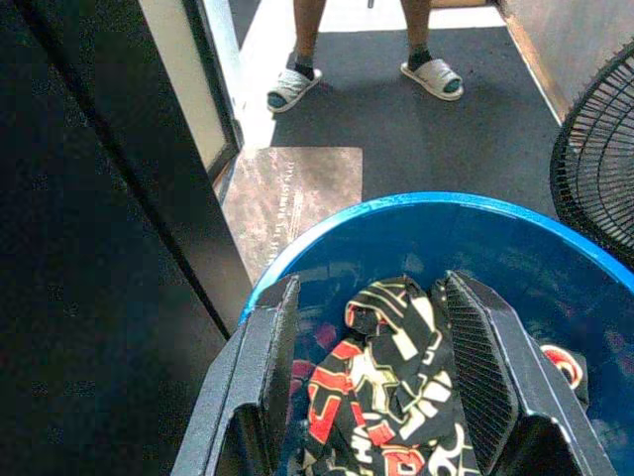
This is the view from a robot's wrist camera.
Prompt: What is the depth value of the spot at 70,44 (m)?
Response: 0.214 m

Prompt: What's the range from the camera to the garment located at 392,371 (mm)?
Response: 419 mm

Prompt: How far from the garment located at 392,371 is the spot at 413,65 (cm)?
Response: 120.6 cm

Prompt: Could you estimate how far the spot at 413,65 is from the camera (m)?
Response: 1.354 m

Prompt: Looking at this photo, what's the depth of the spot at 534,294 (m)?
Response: 0.382 m

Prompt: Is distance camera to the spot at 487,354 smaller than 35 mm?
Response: No

